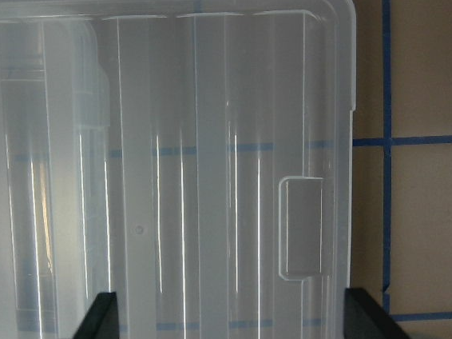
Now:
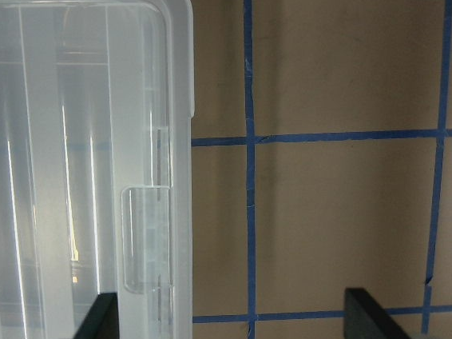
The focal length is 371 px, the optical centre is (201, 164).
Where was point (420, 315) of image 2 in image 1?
hidden
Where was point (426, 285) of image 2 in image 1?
[384, 293]
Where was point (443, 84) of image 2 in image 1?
[386, 95]
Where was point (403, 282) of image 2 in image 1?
hidden
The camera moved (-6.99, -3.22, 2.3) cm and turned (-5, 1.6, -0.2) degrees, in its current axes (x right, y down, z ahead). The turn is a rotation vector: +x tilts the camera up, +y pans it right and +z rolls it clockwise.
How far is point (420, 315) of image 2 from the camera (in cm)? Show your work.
Same point in image 1: hidden, so can't triangulate
Depth ~ 50.1 cm
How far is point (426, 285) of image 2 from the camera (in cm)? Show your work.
Same point in image 1: (384, 293)
Lens distortion: small
With the camera's turn undone = (384, 293) rotated by (5, -1.6, 0.2) degrees = (366, 257)
Disparity in x = 366 - 426 = -60 px
Pixels from centre = 366 - 201 = 165 px
Depth = (focal length * move right - pixels from centre * move ahead) / disparity = (371 * (-6.99) - 165 * 2.3) / (-60) = (-2593.29 - 379.5) / (-60) = -2972.79 / (-60) = 49.5 cm
